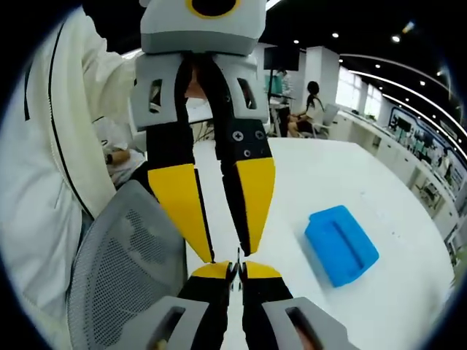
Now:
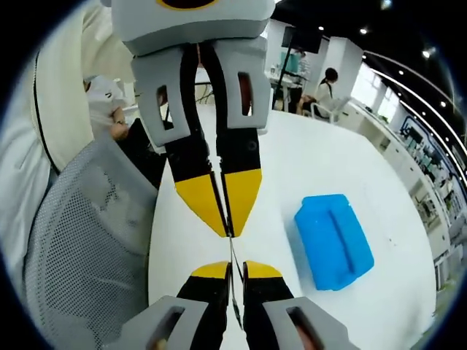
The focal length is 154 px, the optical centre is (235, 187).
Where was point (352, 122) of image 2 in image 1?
[341, 130]
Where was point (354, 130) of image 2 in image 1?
[346, 140]
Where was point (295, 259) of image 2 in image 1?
[311, 266]
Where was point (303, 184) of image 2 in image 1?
[307, 203]
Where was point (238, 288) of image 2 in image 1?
hidden
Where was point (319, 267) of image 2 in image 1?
[332, 268]
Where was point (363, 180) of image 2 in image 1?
[360, 187]
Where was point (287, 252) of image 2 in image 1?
[304, 262]
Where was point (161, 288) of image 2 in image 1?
hidden
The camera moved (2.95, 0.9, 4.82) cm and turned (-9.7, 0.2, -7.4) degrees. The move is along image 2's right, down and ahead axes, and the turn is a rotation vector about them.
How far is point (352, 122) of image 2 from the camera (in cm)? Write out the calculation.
Same point in image 1: (341, 130)
Lens distortion: too large to triangulate
Depth by eye ≈ 217.4 cm
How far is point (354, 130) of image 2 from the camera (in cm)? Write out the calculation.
Same point in image 1: (346, 140)
Lens distortion: too large to triangulate
Depth by eye ≈ 216.5 cm
